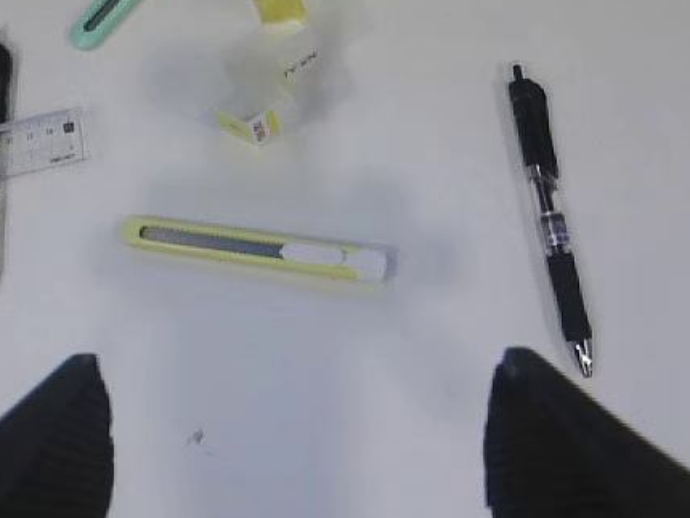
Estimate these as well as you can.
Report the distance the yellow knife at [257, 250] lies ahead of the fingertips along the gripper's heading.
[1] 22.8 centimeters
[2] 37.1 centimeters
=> 1
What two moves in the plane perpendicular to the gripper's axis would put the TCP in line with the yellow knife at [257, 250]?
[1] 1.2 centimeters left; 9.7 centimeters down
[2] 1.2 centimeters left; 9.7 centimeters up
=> 1
